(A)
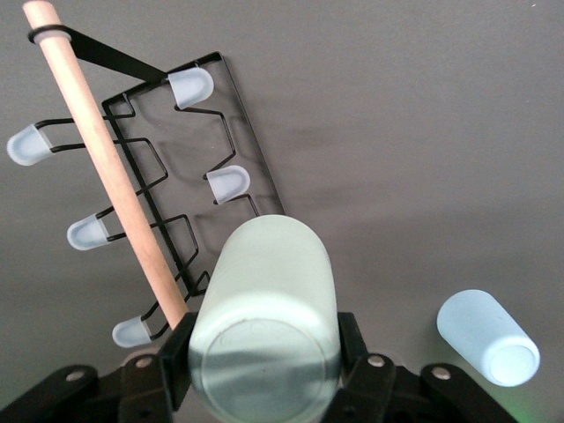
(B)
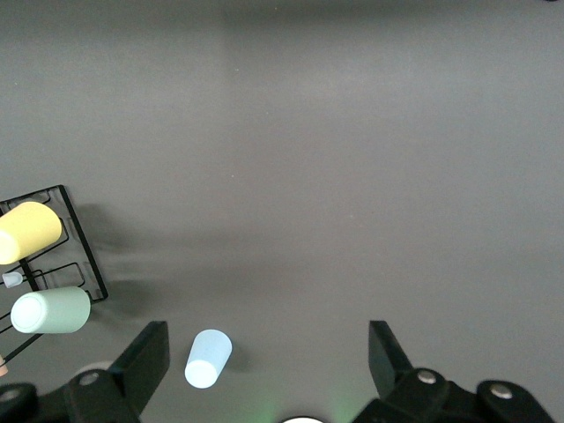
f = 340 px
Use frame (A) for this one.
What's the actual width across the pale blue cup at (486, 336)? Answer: 0.064 metres
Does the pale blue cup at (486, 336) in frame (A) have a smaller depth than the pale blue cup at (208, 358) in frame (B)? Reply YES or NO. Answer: YES
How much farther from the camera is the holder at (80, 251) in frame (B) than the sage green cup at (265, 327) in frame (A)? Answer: 0.512 metres
